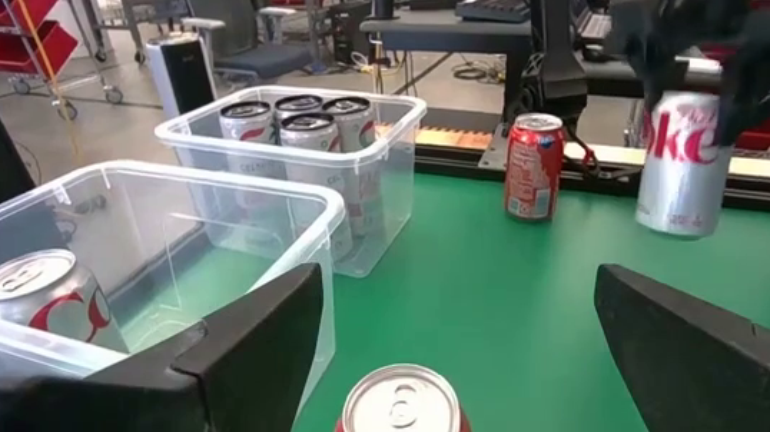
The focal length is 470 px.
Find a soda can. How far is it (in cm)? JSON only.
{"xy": [687, 162], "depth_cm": 38.6}
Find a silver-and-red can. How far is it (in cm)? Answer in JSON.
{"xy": [404, 418], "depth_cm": 20.6}
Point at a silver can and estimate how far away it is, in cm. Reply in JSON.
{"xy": [352, 112], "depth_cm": 48.4}
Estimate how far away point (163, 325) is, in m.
0.43
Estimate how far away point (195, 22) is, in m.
2.69
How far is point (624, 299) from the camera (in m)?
0.09
